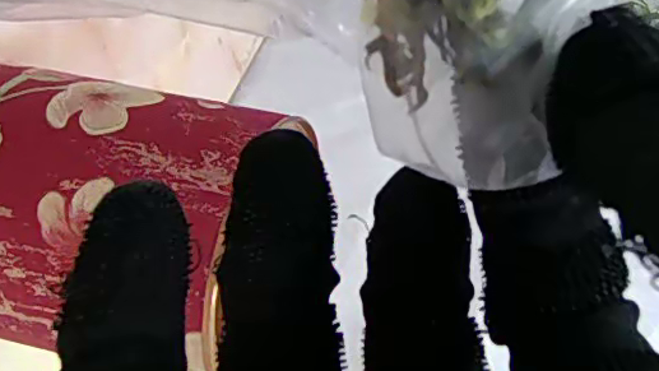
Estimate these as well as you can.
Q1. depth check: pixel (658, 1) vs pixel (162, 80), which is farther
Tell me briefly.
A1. My answer is pixel (658, 1).

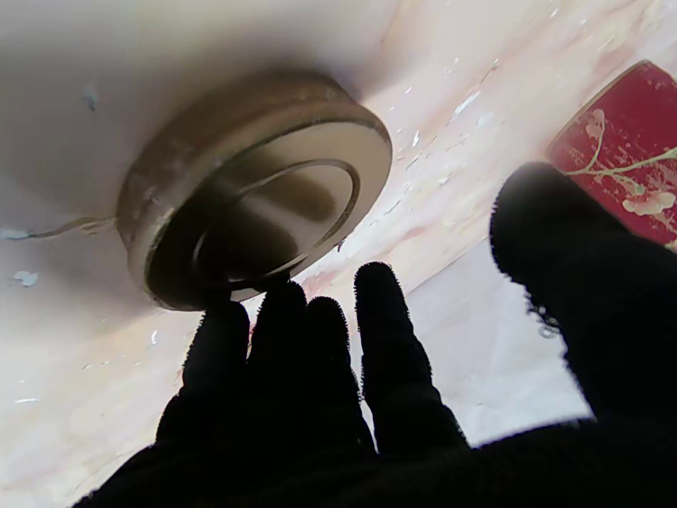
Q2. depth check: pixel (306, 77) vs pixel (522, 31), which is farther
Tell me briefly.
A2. My answer is pixel (522, 31).

